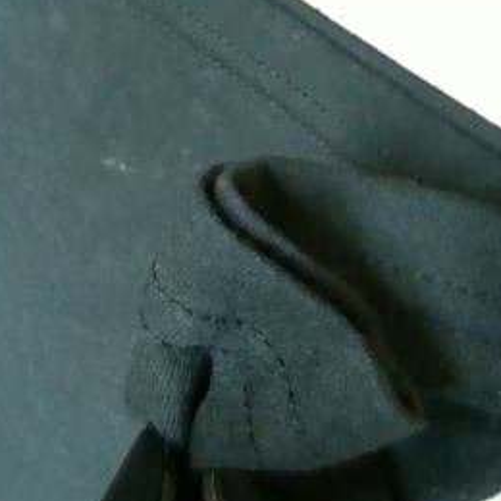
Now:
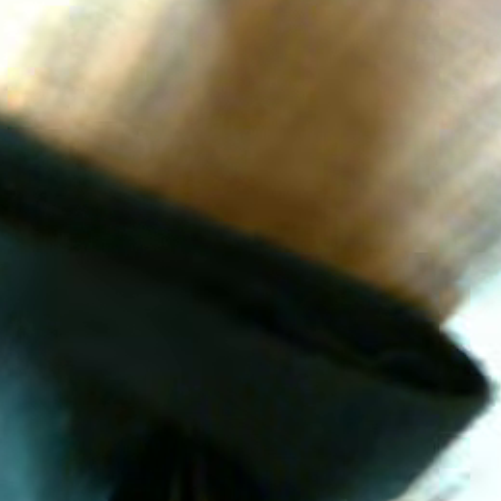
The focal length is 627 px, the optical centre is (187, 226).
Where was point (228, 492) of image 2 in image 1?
on the gripper
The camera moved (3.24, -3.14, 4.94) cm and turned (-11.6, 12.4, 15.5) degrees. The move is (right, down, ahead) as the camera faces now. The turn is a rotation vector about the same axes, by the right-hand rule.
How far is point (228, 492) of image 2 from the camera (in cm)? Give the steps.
Same point in image 1: it moves with the camera, so can't triangulate
Depth by eye ≈ 6.8 cm
